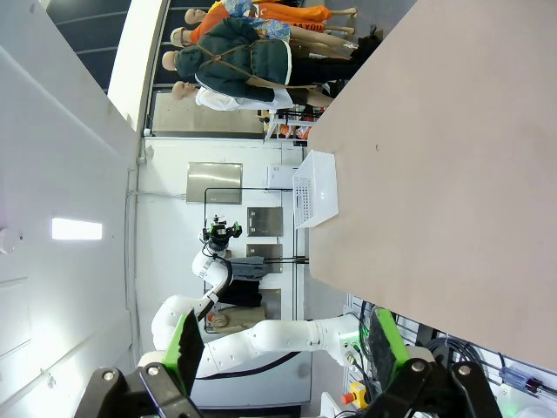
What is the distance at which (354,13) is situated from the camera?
2477mm

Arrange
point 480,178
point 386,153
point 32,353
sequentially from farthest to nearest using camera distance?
point 32,353 → point 386,153 → point 480,178

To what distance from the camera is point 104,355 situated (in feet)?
8.736

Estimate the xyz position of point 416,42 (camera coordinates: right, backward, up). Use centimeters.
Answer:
(25.7, -49.1, 33.7)

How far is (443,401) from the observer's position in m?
0.081

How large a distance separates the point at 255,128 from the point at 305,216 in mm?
3466

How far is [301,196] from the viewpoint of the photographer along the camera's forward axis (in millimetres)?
1187

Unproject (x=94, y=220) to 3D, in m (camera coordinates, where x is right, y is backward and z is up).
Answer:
(-1.729, -2.618, 0.007)

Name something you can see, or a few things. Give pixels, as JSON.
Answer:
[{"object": "basket", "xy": [315, 186]}]

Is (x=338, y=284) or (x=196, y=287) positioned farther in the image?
(x=196, y=287)

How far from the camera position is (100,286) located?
2.756 m

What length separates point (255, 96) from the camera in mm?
2104

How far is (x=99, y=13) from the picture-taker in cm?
316.8

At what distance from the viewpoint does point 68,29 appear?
3.096 meters

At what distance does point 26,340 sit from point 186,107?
3.670m

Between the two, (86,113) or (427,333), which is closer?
(427,333)

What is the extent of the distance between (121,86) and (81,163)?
1.732 meters

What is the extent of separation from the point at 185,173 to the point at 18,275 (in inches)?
109.02
